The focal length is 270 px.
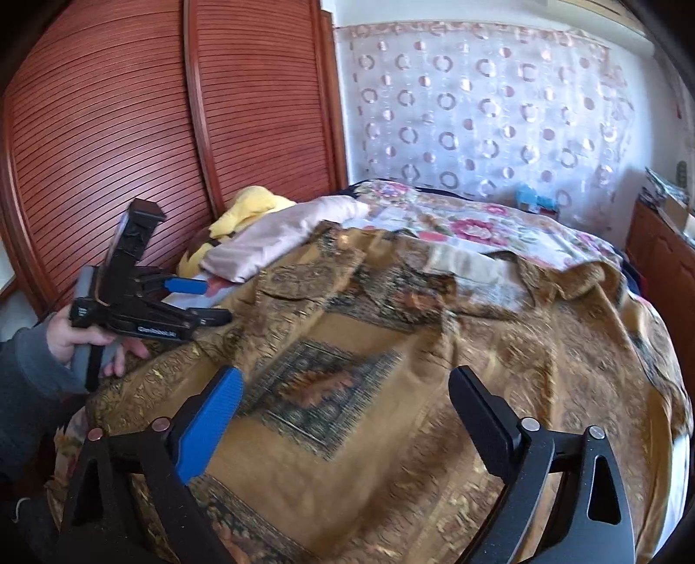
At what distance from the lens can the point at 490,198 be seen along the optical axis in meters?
1.643

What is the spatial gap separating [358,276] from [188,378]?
0.634 feet

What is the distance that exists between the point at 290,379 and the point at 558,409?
0.637ft

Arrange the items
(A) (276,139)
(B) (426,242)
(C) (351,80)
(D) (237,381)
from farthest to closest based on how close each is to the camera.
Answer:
(C) (351,80)
(A) (276,139)
(B) (426,242)
(D) (237,381)

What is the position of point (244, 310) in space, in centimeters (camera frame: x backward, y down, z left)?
(-26.1, 1.5, 10.4)

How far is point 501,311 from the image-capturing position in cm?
20.3

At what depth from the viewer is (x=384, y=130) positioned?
1785 millimetres

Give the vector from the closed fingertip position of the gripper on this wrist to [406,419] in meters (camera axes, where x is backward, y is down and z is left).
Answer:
(-0.013, 0.036, -0.034)

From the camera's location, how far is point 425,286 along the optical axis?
246mm

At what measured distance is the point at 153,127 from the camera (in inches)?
20.87

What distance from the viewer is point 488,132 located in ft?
4.533

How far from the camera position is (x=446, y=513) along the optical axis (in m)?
0.093

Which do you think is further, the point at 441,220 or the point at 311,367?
the point at 441,220

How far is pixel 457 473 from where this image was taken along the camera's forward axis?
11.1 cm

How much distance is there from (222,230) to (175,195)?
326mm

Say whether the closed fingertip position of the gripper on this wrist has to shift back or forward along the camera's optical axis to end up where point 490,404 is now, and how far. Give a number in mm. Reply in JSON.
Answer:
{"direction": "back", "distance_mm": 52}

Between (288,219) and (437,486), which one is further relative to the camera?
(288,219)

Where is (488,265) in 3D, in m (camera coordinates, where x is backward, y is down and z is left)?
(-0.265, -0.033, -0.157)

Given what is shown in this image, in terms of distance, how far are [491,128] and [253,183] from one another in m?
1.570

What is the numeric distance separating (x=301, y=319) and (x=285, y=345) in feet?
0.101

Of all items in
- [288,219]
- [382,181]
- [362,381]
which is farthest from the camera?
[382,181]

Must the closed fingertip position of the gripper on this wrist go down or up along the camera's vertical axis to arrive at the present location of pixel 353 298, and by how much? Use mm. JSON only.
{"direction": "up", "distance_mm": 34}

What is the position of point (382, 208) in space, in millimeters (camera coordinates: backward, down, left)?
(-1111, -374, -157)

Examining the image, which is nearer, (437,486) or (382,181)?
(437,486)

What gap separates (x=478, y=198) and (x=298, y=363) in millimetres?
1957

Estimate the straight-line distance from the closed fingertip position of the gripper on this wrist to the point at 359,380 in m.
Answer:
0.037

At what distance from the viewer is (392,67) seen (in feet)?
4.645
